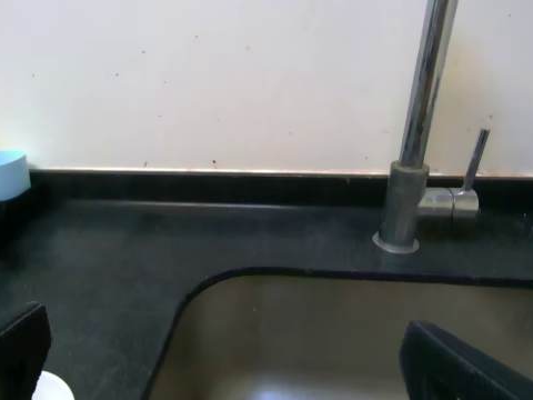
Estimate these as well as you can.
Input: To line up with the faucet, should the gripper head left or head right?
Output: right
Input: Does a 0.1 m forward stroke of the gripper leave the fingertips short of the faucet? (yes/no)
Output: Yes.
